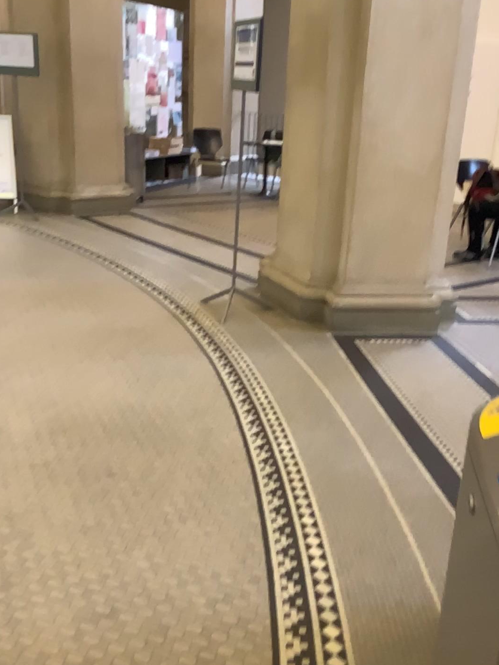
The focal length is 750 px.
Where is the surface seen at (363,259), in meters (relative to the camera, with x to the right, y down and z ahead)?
(0.71, -0.46, 4.71)

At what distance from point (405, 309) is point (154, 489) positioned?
8.23ft

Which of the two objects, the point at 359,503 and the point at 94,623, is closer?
the point at 94,623

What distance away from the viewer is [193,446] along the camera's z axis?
3175 millimetres

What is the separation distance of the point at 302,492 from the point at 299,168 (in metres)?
2.66

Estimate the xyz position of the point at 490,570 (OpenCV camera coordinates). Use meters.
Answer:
(0.30, 0.30, 0.93)

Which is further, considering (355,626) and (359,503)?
(359,503)

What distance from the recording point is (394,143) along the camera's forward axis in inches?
178

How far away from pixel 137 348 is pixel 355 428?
146 cm

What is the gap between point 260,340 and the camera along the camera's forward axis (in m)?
4.50

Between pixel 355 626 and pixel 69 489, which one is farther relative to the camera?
pixel 69 489

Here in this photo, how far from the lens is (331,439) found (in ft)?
10.8

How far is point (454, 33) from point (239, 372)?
2.30m

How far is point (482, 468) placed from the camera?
1.08 meters

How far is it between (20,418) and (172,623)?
5.01 ft

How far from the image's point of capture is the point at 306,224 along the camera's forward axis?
4920 millimetres

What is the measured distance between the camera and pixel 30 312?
4758mm

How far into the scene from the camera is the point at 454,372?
4179mm

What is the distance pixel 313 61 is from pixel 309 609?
351cm

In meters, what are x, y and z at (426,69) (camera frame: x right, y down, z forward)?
(1.03, -1.53, 4.38)

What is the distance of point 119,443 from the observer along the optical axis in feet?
10.4
